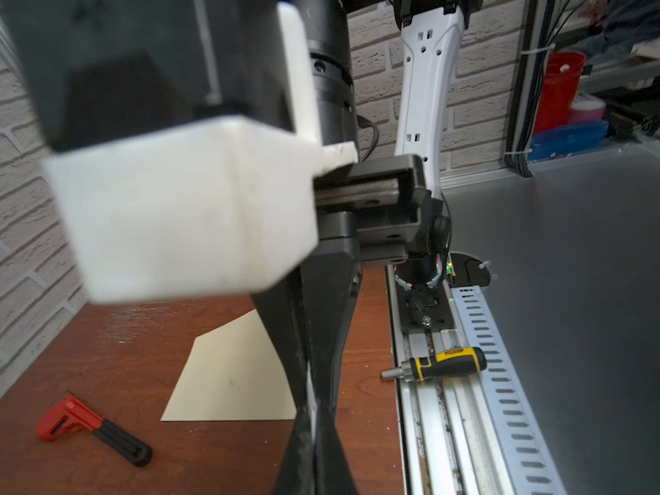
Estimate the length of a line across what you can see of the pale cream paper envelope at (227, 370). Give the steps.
Real size: about 15.4 cm
Endpoints: (227, 323), (228, 419)
Apparent size = sqrt((228 - 227)^2 + (419 - 323)^2) = 96 px
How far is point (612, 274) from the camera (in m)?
0.381
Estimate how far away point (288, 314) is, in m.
0.109
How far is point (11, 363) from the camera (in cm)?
56.2
